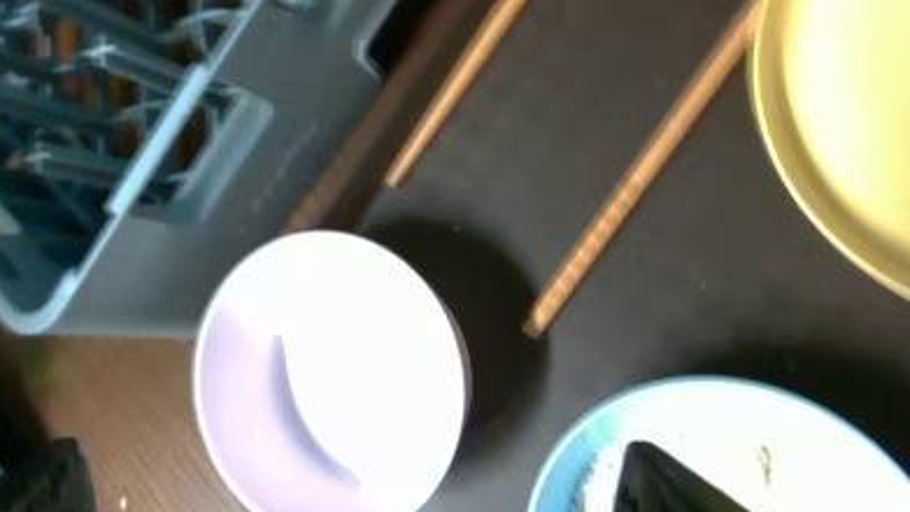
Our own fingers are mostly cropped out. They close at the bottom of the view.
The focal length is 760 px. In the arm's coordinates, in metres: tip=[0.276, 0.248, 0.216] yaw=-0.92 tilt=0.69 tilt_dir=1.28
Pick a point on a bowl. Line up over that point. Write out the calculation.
Bowl: pixel (329, 371)
Going straight down, the gripper lands at: (598, 379)
Offset right in the picture ≈ -0.114 m
Offset up in the picture ≈ 0.000 m
Picture right, in the arm's axes = (cos(yaw), sin(yaw)) = (cos(-0.92), sin(-0.92)) = (0.606, -0.796)
Picture up, in the arm's axes = (-sin(yaw), cos(yaw)) = (0.796, 0.606)
Move = offset right · picture right + offset up · picture up = -0.114 · (0.606, -0.796) + 0.000 · (0.796, 0.606) = (-0.069, 0.091) m
Target = tip + move = (0.276, 0.248) + (-0.069, 0.091) = (0.207, 0.339) m
Length of the move = √((-0.069)² + 0.091²) = 0.114 m
Lined up before the move (within 0.02 m)? 0.114 ≥ 0.02, so no
